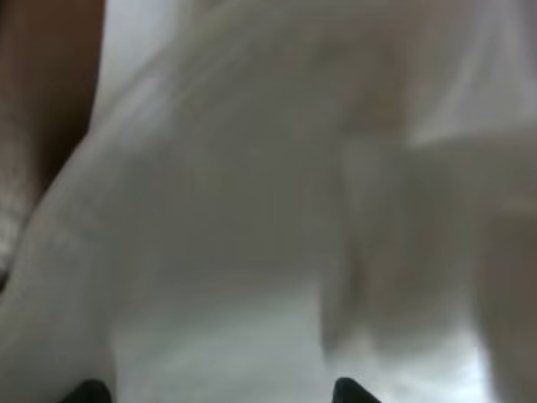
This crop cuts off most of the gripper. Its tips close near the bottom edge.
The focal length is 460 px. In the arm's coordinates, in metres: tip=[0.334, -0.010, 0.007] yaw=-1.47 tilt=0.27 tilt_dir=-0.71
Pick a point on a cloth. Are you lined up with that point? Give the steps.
Cloth: at (318, 199)
Where the gripper would land: (197, 366)
Error right in the picture ~ 0.028 m
Error up in the picture ~ 0.039 m
Picture right, in the arm's axes = (cos(yaw), sin(yaw)) = (cos(-1.47), sin(-1.47)) = (0.101, -0.995)
Picture up, in the arm's axes = (-sin(yaw), cos(yaw)) = (0.995, 0.101)
Move = error right * picture right + error up * picture up = 0.028 * (0.101, -0.995) + 0.039 * (0.995, 0.101) = (0.042, -0.024) m
Goal = tip + move = (0.334, -0.010) + (0.042, -0.024) = (0.376, -0.034) m
Length of the move = sqrt(0.042**2 + (-0.024)**2) = 0.048 m
Lined up (within 0.02 m)? 0.048 >= 0.02, so no
